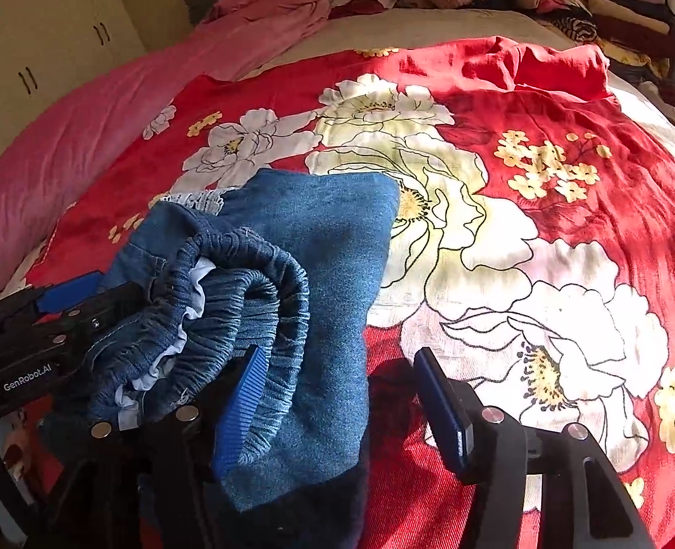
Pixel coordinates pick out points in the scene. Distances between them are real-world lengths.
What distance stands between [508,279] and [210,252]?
139 millimetres

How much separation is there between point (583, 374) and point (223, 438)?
0.142m

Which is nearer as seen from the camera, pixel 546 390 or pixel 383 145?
pixel 546 390

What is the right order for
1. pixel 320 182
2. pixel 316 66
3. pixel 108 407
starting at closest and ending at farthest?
1. pixel 108 407
2. pixel 320 182
3. pixel 316 66

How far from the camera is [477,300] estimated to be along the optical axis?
0.449 feet

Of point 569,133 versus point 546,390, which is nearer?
point 546,390

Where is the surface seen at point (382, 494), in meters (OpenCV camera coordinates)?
(0.018, 0.088, 0.101)

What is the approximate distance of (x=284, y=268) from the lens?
12.3 cm

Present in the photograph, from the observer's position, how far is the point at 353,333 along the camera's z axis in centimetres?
11.6

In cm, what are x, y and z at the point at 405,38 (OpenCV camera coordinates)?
(16.6, -58.0, 58.6)

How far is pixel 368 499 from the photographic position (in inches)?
3.95

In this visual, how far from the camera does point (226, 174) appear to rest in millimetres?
259

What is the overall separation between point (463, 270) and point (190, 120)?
0.484m

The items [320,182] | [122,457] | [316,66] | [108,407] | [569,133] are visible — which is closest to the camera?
[122,457]

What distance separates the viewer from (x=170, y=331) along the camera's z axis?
100 mm

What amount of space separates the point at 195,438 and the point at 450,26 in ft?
3.438

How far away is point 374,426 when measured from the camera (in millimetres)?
115

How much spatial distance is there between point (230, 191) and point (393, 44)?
2.047ft

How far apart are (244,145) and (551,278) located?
285 mm

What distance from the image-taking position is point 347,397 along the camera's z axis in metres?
0.104

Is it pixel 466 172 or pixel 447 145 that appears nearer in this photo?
pixel 466 172

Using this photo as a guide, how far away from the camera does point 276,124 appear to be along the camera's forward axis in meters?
0.297

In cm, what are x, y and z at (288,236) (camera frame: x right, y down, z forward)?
(-2.5, -1.9, 15.5)
